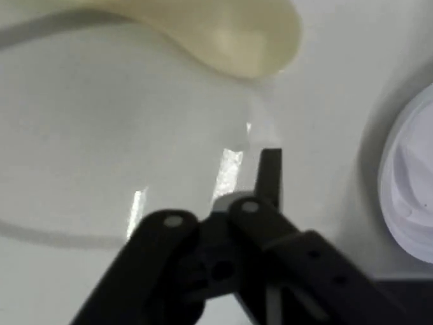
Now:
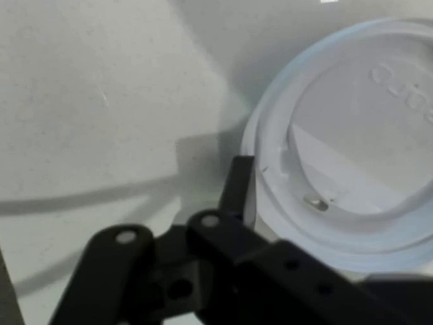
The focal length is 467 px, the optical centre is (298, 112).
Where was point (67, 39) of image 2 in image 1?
out of view
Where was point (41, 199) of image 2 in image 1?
out of view
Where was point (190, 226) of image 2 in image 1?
on the gripper
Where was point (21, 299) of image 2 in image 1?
out of view
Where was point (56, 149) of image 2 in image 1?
out of view
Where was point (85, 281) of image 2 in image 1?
on the gripper
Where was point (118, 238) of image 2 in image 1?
on the gripper
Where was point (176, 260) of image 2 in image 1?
on the gripper
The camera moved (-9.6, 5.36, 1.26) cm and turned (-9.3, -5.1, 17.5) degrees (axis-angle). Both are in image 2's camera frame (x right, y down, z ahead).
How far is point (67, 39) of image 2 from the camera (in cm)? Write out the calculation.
In image 1: out of view, so can't triangulate
Estimated depth ≈ 14.0 cm
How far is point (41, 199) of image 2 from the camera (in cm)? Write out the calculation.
In image 1: out of view, so can't triangulate
Estimated depth ≈ 15.3 cm
